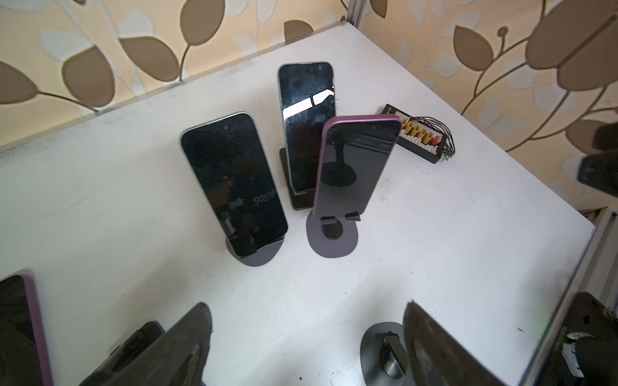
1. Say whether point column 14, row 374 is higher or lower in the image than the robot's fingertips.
lower
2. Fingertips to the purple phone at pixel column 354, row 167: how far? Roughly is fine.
15 cm
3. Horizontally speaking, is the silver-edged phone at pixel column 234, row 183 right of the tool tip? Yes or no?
no
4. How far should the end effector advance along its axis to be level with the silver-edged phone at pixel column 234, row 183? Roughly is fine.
14 cm
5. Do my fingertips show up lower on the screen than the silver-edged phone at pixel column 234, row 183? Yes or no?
yes
